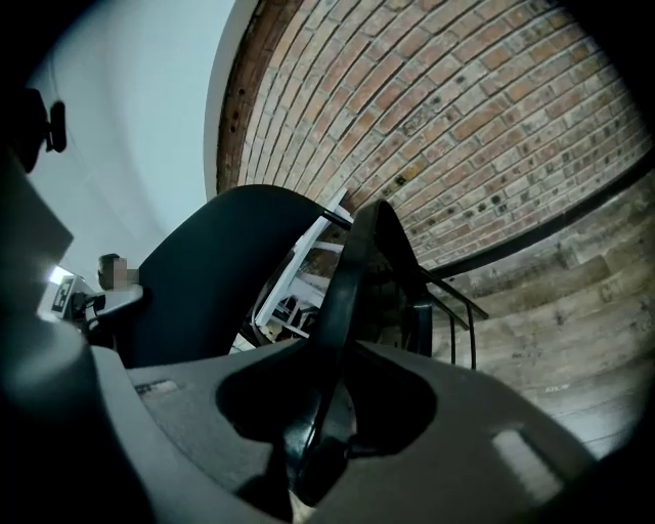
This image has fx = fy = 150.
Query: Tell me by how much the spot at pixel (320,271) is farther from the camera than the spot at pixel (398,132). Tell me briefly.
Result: Around 816 millimetres, I think.
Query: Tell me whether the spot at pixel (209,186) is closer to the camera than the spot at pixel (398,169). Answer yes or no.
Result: no
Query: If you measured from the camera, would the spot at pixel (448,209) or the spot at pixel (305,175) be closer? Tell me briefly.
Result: Should be the spot at pixel (448,209).
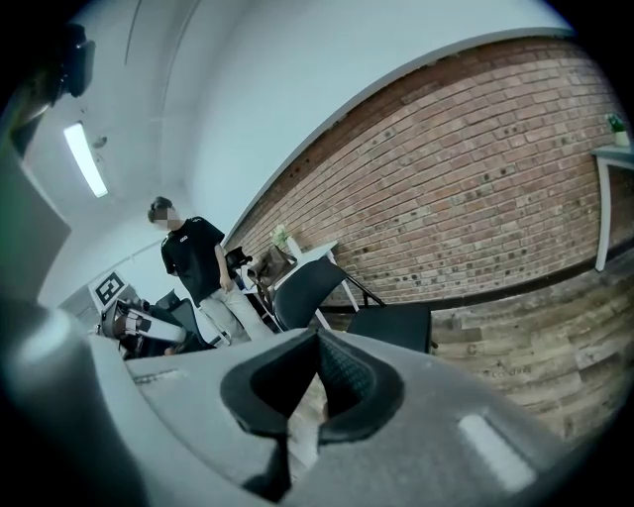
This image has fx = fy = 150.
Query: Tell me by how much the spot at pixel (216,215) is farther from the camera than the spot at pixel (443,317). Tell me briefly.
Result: Around 1026 millimetres, I think.
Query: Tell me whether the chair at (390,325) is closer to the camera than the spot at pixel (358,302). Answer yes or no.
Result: yes
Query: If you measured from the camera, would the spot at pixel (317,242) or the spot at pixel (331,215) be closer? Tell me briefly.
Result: Should be the spot at pixel (331,215).
